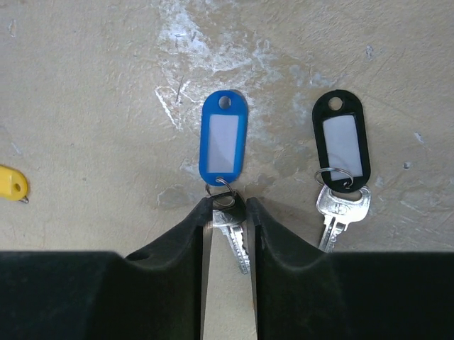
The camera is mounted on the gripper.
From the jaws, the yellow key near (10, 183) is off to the left as seen in the photo.
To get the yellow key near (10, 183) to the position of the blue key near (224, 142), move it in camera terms 15 cm to the right, 2 cm up and 4 cm back.
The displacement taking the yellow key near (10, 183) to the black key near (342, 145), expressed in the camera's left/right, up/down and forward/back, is 20 cm to the right, 2 cm up and 6 cm back.
